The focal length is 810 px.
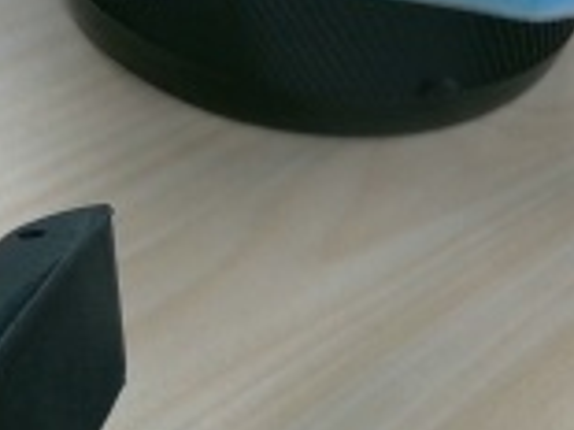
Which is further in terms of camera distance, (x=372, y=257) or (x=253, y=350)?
(x=372, y=257)

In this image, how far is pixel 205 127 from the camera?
23.9cm

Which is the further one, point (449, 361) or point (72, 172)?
point (72, 172)

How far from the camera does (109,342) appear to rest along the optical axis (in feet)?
0.33

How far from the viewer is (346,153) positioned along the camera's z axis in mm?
238

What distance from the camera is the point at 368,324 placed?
0.660ft

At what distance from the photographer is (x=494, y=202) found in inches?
9.09

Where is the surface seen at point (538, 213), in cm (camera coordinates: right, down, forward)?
(7.4, -0.1, 23.0)

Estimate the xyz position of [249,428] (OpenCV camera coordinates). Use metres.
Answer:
(-0.008, 0.047, 0.181)

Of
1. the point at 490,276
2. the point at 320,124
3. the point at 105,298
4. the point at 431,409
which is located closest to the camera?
the point at 105,298

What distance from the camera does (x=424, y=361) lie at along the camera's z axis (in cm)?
19.5

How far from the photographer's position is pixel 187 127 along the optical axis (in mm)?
238

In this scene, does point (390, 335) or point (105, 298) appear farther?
point (390, 335)

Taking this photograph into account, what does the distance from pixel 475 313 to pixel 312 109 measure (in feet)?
0.25

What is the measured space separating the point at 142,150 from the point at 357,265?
0.07m

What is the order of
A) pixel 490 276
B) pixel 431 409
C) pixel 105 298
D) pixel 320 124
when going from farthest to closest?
pixel 320 124 > pixel 490 276 > pixel 431 409 > pixel 105 298

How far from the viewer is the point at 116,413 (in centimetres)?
18.2

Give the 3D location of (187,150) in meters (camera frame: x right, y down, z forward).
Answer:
(-0.028, -0.019, 0.232)

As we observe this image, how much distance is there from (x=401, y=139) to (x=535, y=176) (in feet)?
0.14

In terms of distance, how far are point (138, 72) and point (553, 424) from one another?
0.507 feet

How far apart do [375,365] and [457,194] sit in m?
0.06

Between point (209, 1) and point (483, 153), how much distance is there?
9.5 centimetres

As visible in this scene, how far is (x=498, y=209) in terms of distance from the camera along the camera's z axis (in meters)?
0.23
